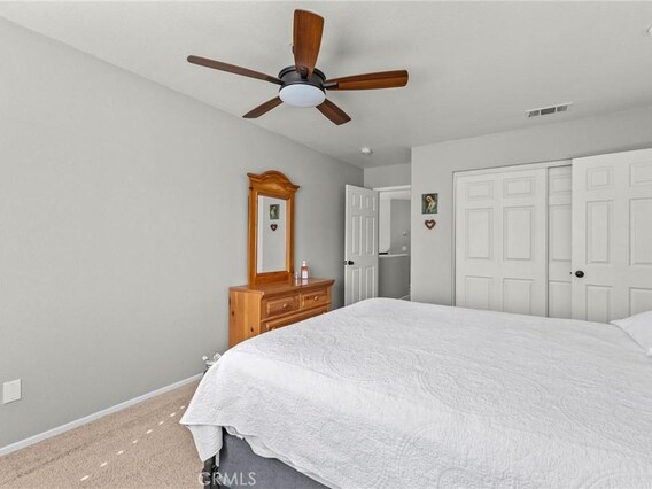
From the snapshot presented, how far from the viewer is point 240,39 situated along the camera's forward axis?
206 centimetres

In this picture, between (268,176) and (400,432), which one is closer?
(400,432)

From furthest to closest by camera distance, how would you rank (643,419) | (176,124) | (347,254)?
(347,254)
(176,124)
(643,419)

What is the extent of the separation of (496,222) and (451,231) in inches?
19.7

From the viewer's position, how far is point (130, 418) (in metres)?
2.35

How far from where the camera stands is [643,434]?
0.85 m

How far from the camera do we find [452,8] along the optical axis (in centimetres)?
173

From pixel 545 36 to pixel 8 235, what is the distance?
3.38 m

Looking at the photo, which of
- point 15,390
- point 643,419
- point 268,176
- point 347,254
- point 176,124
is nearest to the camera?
point 643,419

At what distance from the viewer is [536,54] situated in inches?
83.4

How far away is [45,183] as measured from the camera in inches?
83.6

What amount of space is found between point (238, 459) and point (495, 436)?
1.10 meters

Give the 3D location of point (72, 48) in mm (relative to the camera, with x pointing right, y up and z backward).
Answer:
(-1663, 1291, -2242)

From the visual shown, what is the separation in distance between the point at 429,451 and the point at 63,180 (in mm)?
2570

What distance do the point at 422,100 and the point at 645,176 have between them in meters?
2.06

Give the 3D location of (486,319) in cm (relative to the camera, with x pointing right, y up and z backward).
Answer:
(106, -49, -212)

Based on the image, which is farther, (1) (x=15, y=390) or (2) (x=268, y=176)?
(2) (x=268, y=176)

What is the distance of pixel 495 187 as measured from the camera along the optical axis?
145 inches

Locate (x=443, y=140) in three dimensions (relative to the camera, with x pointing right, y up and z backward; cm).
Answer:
(143, 126, -391)

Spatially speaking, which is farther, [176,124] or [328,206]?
[328,206]

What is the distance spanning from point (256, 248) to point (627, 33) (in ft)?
10.8

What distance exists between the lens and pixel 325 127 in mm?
3574

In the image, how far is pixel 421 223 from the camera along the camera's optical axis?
4133mm
